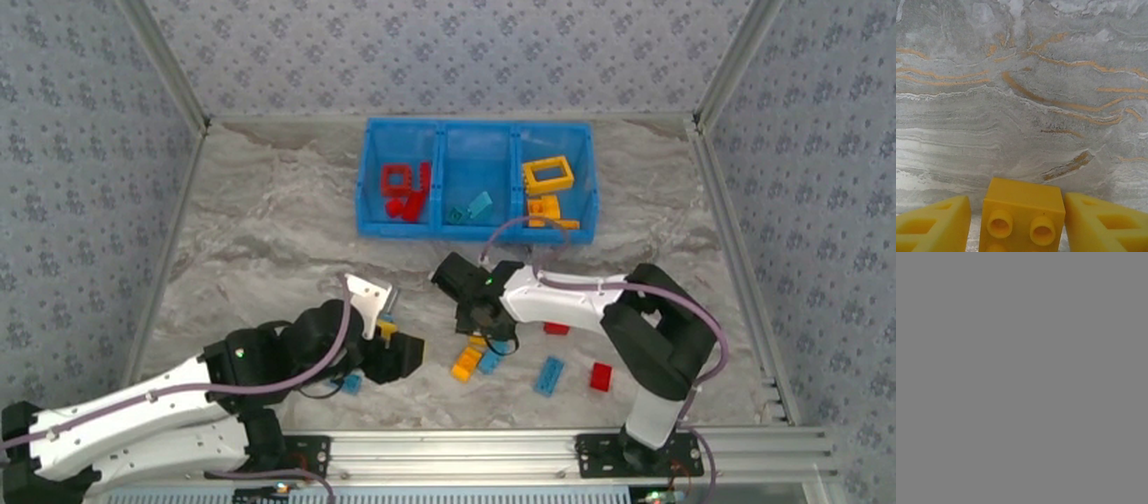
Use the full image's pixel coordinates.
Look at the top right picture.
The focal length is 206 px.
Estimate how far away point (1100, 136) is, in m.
0.088
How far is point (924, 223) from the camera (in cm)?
7.1
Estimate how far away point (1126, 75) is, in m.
0.082
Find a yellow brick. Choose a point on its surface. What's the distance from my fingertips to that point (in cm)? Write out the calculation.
Where the fingertips would meet: pixel (1016, 203), depth ≈ 9.3 cm
Yellow brick: pixel (1022, 213), depth ≈ 7.8 cm
Ahead = object depth − fingertip depth = 7.8 − 9.3 = -1.5 cm
Right of the fingertips ≈ 0.2 cm
Down from the fingertips ≈ -0.2 cm
Distance = √(ahead² + right² + down²) = √((-1.5)² + 0.2² + (-0.2)²) = 1.5 cm
